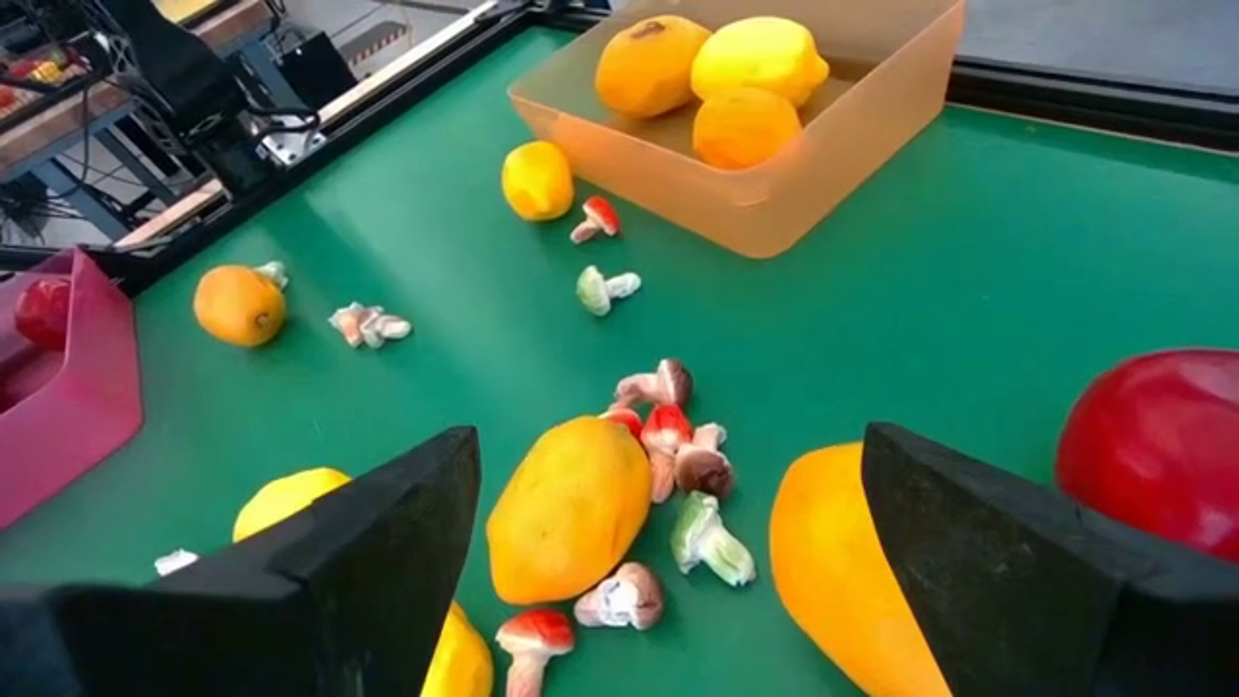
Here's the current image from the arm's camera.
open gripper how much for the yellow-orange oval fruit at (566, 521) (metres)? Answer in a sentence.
To grasp the yellow-orange oval fruit at (566, 521), the gripper must open about 0.053 metres.

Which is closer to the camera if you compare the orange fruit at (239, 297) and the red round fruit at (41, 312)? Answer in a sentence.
Of the orange fruit at (239, 297) and the red round fruit at (41, 312), the one in front from the camera's view is the orange fruit.

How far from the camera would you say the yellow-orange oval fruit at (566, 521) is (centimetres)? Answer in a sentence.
Seen from the camera, the yellow-orange oval fruit at (566, 521) lies at a depth of 23.3 centimetres.

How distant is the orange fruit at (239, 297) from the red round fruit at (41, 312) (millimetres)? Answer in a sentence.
The actual distance between the red round fruit at (41, 312) and the orange fruit at (239, 297) is close to 245 millimetres.

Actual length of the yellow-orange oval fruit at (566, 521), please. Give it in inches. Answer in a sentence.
The length of the yellow-orange oval fruit at (566, 521) is about 3.1 inches.

